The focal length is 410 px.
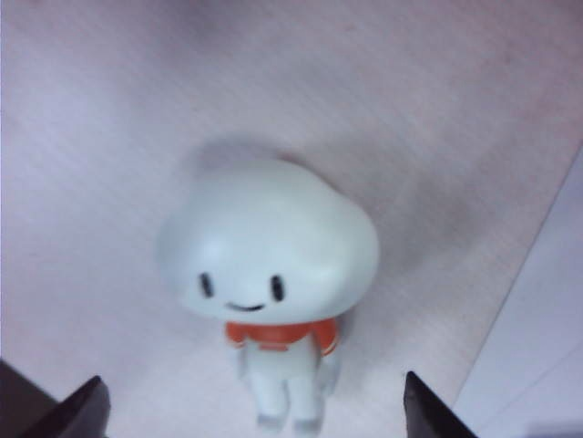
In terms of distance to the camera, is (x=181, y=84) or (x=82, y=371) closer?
(x=181, y=84)

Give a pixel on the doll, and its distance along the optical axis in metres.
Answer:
(268, 246), 0.093 metres

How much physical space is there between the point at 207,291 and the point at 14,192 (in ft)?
0.317

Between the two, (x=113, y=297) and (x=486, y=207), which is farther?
(x=113, y=297)

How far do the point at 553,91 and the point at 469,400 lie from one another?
3.82 inches

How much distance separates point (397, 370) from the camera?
0.139m

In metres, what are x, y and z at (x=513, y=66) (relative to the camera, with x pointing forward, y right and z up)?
(0.103, 0.054, 0.038)

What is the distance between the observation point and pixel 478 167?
113 mm

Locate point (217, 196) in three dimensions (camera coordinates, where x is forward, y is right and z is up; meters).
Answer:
(0.099, -0.019, 0.005)

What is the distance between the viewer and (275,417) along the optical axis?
13.3 cm

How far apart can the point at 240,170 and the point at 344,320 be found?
0.063m

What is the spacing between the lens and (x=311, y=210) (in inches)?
3.81

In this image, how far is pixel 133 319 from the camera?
0.155m

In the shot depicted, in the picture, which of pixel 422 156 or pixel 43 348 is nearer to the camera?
pixel 422 156

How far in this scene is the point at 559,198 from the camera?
111mm

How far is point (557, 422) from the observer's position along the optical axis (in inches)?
5.21

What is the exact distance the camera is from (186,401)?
163 mm

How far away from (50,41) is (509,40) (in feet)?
0.426
